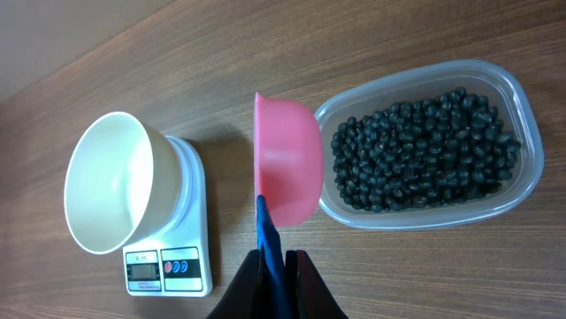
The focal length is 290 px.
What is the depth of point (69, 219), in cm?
35.7
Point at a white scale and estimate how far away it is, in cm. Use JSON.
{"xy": [165, 260], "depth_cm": 38.1}
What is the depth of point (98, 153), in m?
0.388
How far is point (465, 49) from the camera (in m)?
0.278
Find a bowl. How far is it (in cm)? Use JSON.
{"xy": [419, 83], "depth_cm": 23.1}
